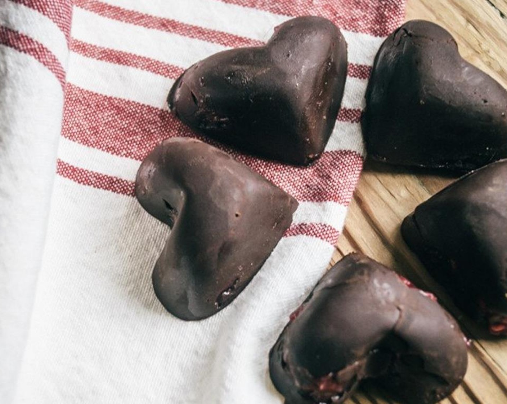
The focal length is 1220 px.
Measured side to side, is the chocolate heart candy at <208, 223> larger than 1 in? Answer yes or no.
yes
